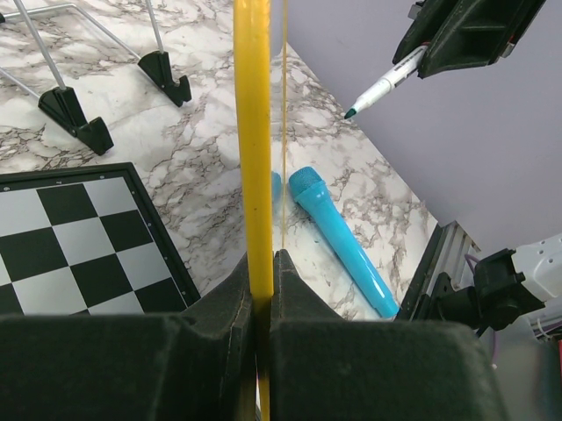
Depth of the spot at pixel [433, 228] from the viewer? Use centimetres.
73.1 centimetres
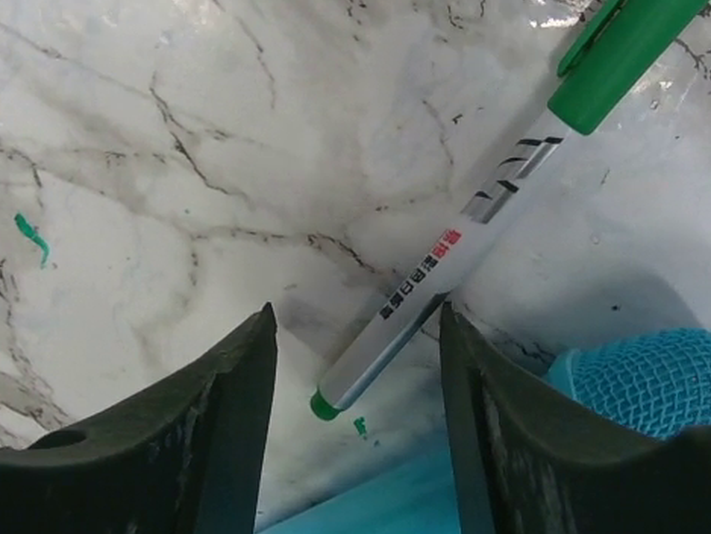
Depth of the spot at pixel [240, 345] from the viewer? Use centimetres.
12.3 centimetres
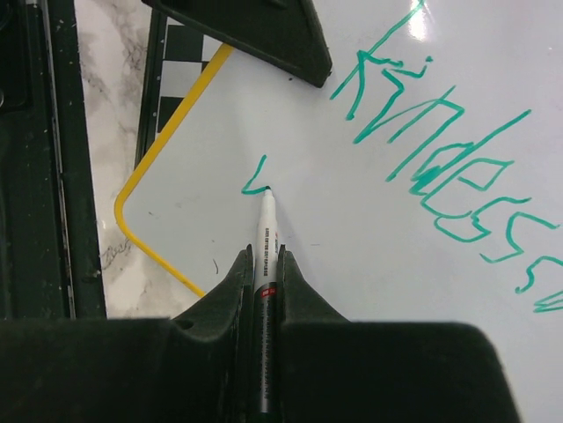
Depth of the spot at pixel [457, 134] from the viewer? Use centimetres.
16.5 centimetres
